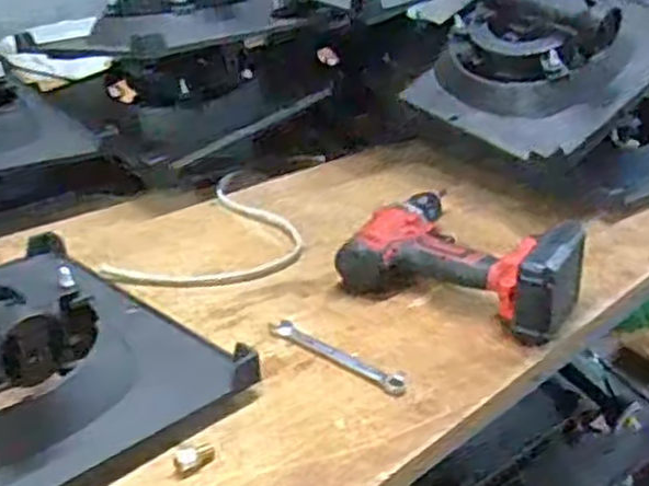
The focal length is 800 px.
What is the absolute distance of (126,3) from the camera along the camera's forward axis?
992mm

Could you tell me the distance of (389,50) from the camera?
1.081 meters

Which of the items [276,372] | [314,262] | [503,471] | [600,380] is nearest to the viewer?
[276,372]

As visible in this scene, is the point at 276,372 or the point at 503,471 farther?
the point at 503,471

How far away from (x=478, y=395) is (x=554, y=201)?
1.284 ft

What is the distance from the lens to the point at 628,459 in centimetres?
110.6

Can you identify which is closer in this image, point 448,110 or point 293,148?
point 448,110

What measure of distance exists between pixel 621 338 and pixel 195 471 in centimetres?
168.8

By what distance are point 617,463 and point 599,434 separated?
0.209ft

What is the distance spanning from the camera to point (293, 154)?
1071 millimetres

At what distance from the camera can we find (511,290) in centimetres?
64.2

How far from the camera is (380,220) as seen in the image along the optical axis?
0.754 meters

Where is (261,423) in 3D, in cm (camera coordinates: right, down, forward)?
(-4.4, 12.6, 55.7)

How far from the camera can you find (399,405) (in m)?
0.579

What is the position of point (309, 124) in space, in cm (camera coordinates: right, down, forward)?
(-2.0, -16.0, 107.0)

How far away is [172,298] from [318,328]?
0.470ft

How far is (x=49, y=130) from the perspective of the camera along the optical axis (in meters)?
0.880

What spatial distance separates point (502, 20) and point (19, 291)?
2.033 ft

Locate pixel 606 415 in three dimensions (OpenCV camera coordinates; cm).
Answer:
(38.4, 23.5, 107.6)

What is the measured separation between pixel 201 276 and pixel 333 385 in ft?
0.707

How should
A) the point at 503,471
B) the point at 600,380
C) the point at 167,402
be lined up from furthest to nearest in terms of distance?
1. the point at 600,380
2. the point at 503,471
3. the point at 167,402

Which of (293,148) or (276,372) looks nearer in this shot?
(276,372)

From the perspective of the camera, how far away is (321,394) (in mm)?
587
